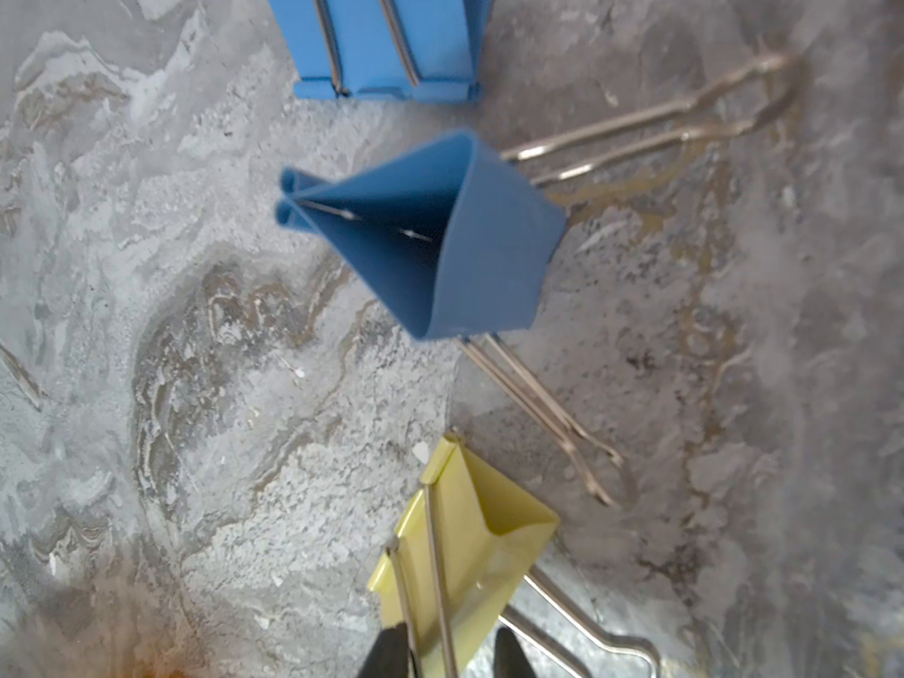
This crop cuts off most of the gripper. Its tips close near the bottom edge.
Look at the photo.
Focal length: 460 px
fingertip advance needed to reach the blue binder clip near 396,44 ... 6 cm
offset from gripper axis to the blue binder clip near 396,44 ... Left: 1 cm, up: 11 cm
